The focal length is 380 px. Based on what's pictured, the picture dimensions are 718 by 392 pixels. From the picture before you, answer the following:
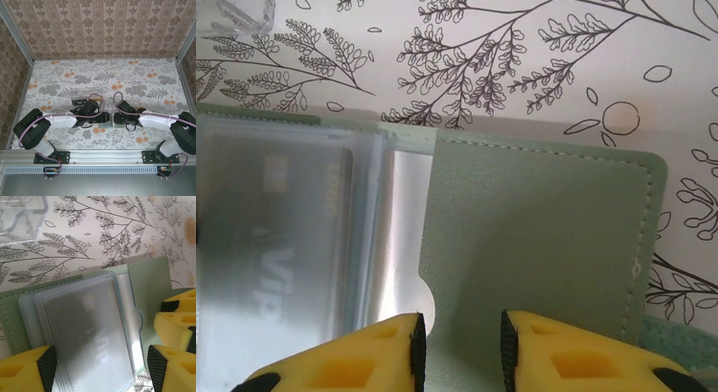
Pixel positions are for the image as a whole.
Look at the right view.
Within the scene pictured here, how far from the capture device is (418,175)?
11.4 cm

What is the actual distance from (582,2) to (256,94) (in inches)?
4.35

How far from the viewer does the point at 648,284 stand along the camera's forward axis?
0.317 feet

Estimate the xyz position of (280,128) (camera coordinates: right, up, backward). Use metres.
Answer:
(-0.058, 0.022, -0.122)

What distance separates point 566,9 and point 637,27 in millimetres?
19

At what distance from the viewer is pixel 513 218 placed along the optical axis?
0.325 feet

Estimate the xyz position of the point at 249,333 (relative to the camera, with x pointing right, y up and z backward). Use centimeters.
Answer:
(-7.1, -4.7, -13.0)

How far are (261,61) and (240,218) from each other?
0.179 feet

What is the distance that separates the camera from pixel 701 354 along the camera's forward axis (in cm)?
9.4

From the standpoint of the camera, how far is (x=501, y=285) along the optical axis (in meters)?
0.101

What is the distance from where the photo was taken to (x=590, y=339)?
7.4 centimetres

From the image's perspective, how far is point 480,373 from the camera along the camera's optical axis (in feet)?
0.341

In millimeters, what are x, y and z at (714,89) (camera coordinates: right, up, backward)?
(63, 26, -89)

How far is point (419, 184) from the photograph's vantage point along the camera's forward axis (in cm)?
11.4

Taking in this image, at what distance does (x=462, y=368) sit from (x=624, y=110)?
3.26 inches

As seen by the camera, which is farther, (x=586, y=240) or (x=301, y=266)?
(x=301, y=266)

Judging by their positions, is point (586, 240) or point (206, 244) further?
point (206, 244)

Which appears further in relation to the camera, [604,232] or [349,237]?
[349,237]

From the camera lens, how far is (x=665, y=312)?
96mm

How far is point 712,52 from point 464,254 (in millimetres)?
80

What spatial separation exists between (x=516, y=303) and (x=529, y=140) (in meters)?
0.043
